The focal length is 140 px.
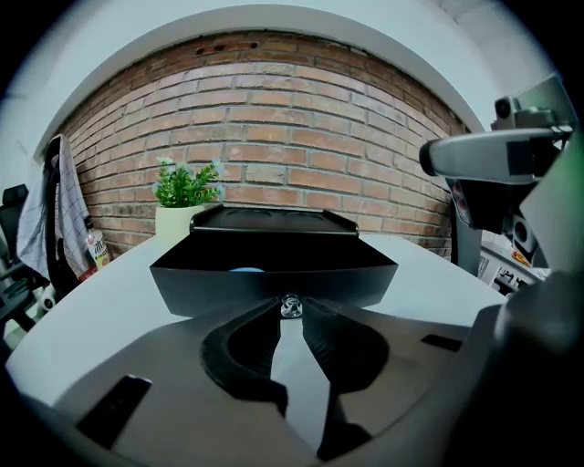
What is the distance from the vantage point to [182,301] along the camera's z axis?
0.388 ft

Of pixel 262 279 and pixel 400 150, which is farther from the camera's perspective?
pixel 400 150

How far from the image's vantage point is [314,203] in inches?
16.56

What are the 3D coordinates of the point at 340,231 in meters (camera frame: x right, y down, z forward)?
(0.075, 0.000, 0.199)

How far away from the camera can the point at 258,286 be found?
0.405 ft

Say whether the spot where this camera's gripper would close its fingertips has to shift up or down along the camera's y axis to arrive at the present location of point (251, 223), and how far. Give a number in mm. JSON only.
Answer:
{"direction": "up", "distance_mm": 64}

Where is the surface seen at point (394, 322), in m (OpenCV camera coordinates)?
(0.045, 0.040, 0.045)

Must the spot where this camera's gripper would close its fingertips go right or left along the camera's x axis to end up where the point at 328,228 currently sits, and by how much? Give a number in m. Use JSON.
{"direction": "right", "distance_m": 0.051}

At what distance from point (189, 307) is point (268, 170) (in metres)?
0.37

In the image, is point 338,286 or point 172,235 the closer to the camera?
point 338,286

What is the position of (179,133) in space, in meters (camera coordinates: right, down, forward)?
(-0.350, -0.308, 0.306)

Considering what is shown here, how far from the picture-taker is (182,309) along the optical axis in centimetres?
12.1

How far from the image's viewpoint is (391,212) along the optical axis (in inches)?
17.90

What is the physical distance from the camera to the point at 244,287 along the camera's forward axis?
0.12 m

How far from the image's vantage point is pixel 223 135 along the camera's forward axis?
0.33 meters

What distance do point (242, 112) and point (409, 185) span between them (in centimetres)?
63.9

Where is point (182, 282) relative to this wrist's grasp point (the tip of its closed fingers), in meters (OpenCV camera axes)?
(-0.117, -0.002, 0.002)

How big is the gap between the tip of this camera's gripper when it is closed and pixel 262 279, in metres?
0.04

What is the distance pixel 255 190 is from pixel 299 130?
0.22 m

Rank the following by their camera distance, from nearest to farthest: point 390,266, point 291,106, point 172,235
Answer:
1. point 390,266
2. point 172,235
3. point 291,106

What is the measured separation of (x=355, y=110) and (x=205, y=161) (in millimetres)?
497

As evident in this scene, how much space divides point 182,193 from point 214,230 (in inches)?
7.44

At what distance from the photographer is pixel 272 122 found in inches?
13.13

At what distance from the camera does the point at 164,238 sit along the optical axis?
0.813 feet

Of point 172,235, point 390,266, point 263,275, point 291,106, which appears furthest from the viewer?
point 291,106

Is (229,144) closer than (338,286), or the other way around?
(338,286)

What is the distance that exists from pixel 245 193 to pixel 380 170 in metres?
0.45
